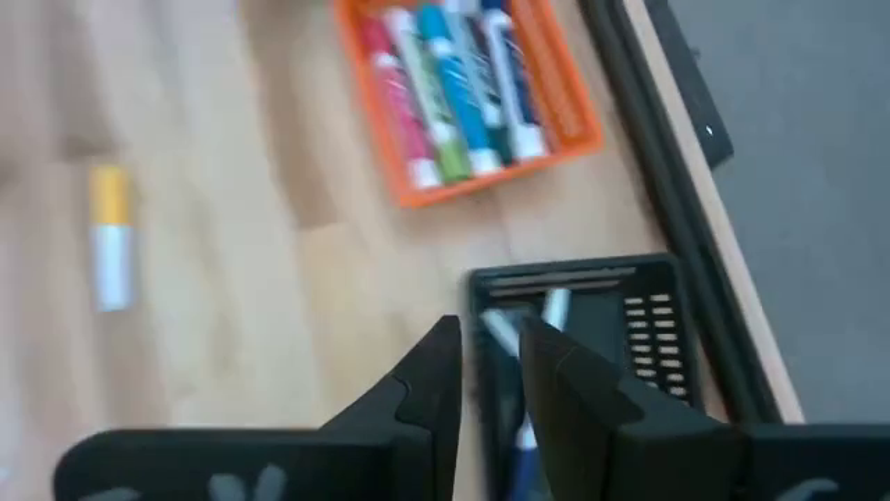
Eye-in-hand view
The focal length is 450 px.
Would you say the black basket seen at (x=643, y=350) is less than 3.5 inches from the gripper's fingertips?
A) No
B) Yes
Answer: A
